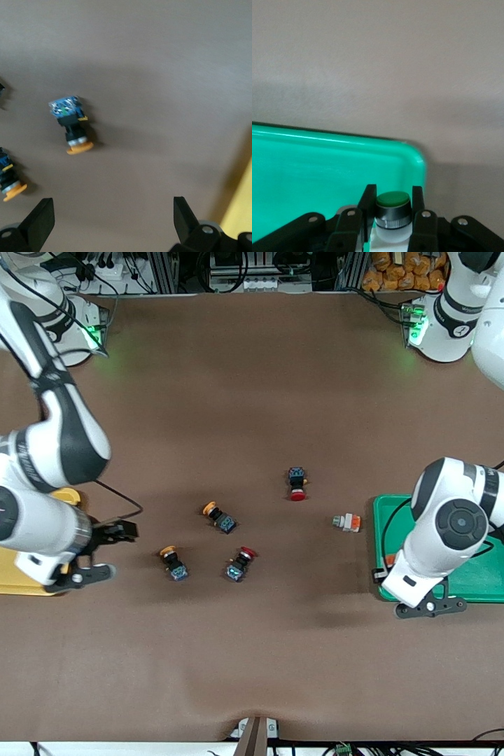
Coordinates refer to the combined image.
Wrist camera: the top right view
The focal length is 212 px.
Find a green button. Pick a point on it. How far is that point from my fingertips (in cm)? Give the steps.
Where the fingertips would meet: at (393, 206), depth ≈ 16.4 cm
Green button: at (391, 208), depth ≈ 13.1 cm
Forward = object depth − fingertip depth = 13.1 − 16.4 = -3.3 cm
Right of the fingertips ≈ 0.1 cm
Down from the fingertips ≈ -1.1 cm
Distance = √(forward² + right² + down²) = √((-3.3)² + 0.1² + (-1.1)²) = 3.5 cm
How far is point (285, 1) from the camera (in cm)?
22.6
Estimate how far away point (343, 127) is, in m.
0.240
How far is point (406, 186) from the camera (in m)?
0.241
